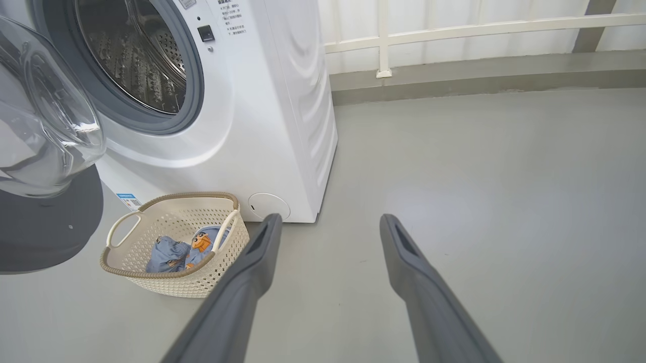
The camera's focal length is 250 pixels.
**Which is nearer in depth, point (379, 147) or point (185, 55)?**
point (185, 55)

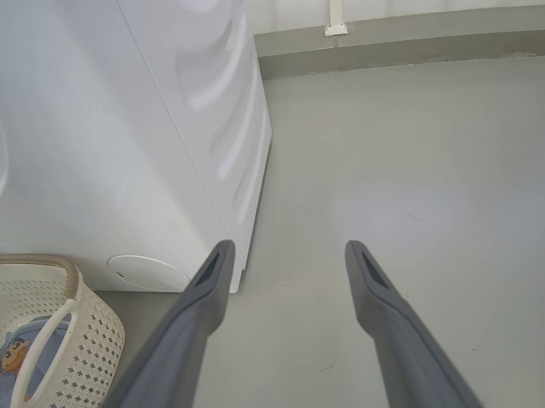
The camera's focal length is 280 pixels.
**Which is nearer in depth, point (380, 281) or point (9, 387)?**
point (380, 281)

